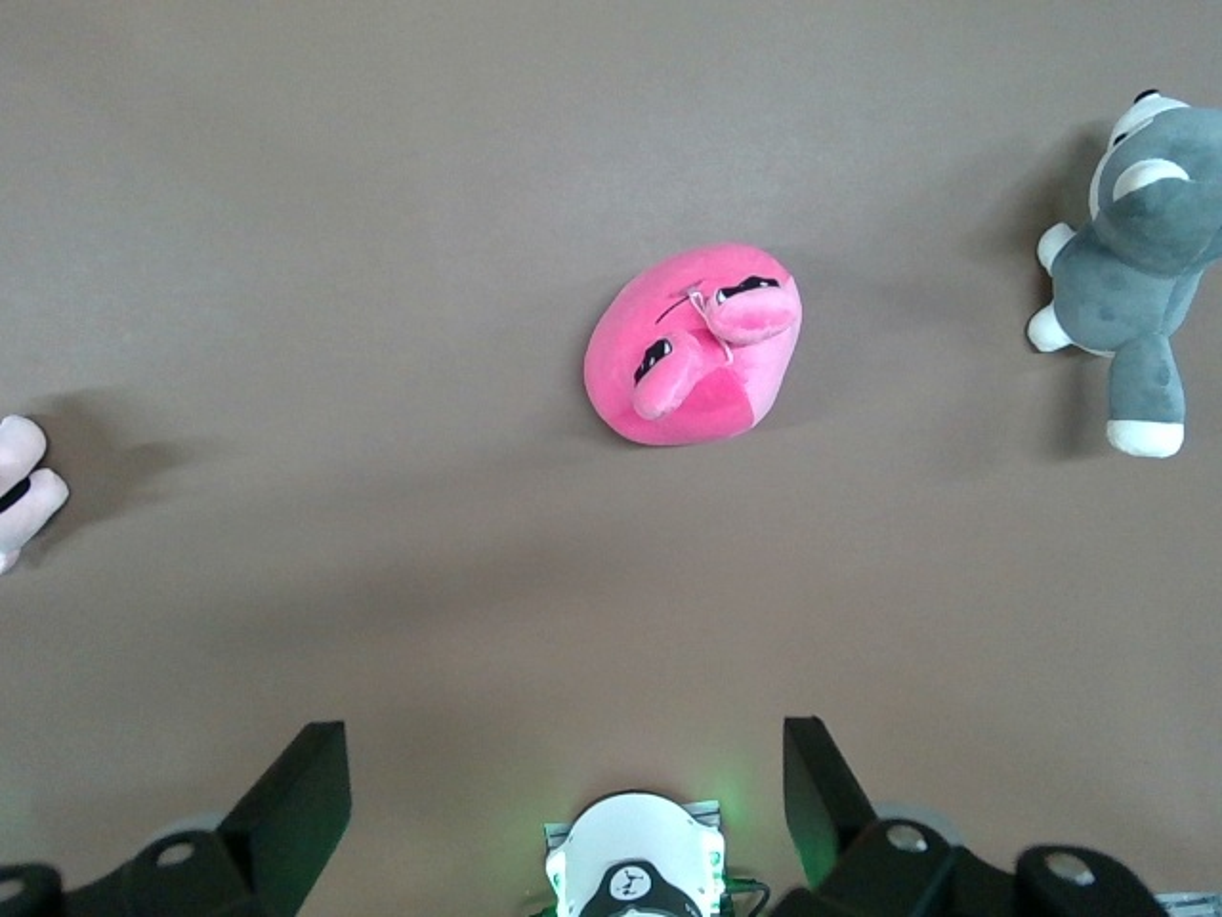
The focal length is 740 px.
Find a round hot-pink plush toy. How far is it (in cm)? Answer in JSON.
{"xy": [690, 352], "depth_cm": 48.8}
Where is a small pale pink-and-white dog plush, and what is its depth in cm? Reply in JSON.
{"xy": [31, 491], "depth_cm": 66.5}
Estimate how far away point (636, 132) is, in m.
0.636
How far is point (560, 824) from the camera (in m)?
0.777
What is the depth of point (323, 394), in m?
0.679
